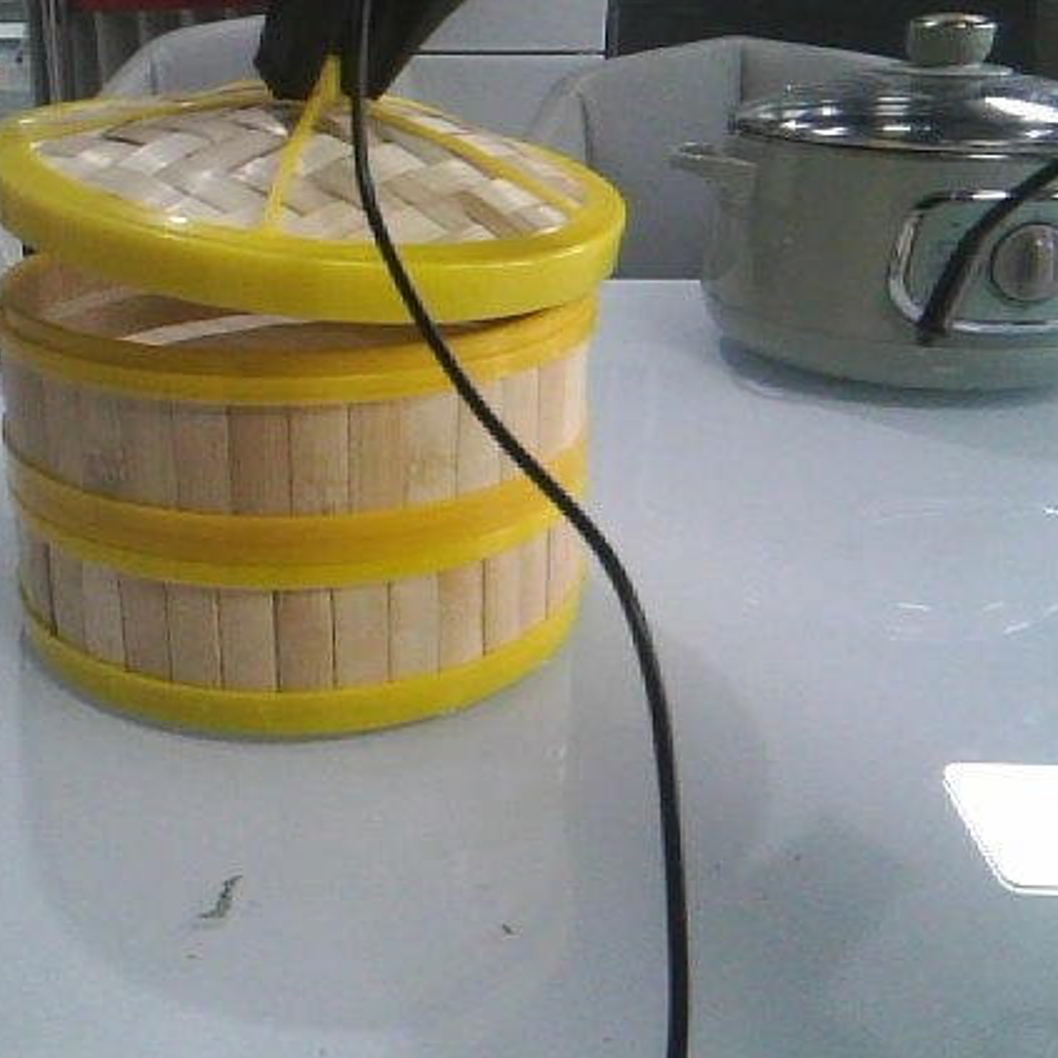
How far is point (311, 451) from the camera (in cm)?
36.7
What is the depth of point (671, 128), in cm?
109.3
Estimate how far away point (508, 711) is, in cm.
42.1
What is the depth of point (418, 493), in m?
0.380
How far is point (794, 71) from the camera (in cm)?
110.0
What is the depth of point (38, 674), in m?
0.442
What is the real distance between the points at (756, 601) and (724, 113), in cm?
74.9
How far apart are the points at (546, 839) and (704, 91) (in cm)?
92.3
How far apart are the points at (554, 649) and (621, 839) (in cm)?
10.3
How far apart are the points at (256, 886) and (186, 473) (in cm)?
12.2
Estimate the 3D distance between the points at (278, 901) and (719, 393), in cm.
47.8
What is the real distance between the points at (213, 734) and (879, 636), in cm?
25.2
